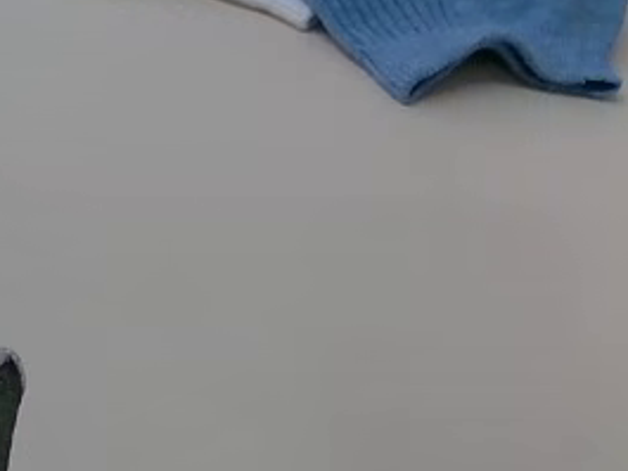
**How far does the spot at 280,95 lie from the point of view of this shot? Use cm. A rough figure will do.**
22 centimeters or so.

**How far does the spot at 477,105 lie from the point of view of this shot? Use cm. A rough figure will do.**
23 centimeters or so.

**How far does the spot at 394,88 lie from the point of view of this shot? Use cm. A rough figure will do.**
23 centimeters or so.

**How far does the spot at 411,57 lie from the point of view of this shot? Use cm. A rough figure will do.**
24 centimeters or so.

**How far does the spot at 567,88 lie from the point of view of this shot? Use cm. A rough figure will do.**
25 centimeters or so.

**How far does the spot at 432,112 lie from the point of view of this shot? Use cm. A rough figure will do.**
23 centimeters or so.

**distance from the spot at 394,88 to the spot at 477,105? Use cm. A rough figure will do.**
Close to 2 centimeters.

